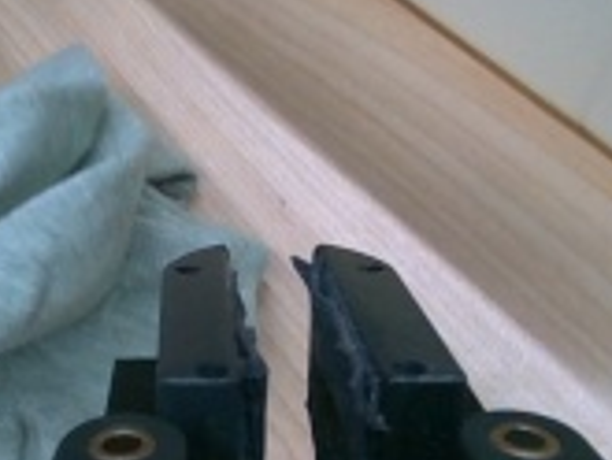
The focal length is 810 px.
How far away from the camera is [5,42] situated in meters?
0.204

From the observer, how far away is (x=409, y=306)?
0.291 ft

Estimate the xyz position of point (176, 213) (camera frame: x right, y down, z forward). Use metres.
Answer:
(-0.029, -0.004, 0.176)

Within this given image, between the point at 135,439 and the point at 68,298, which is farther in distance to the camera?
the point at 68,298

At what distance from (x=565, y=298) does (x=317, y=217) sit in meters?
0.053

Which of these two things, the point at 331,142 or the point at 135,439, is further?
the point at 331,142

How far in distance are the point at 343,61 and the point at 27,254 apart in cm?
9.5

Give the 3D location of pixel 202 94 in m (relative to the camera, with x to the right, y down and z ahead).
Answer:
(-0.026, -0.033, 0.195)

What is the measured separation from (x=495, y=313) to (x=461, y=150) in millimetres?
39

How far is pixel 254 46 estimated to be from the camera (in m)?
0.202

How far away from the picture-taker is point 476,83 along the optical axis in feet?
0.639

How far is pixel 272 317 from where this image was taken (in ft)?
0.555

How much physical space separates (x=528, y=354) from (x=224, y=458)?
104 mm

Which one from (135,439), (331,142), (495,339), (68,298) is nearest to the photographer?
(135,439)

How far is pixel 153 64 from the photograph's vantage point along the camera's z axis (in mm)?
200

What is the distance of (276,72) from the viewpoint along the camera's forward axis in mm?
197

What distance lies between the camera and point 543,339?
0.547 ft

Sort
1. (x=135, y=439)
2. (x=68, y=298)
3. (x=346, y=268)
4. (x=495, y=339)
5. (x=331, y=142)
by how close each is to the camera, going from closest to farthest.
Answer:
1. (x=135, y=439)
2. (x=346, y=268)
3. (x=68, y=298)
4. (x=495, y=339)
5. (x=331, y=142)

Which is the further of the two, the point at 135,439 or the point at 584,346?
the point at 584,346

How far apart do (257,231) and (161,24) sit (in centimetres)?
6.5

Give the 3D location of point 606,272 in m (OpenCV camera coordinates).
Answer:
(0.060, 0.009, 0.173)

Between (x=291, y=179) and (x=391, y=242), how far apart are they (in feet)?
0.088

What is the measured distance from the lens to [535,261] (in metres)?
0.174
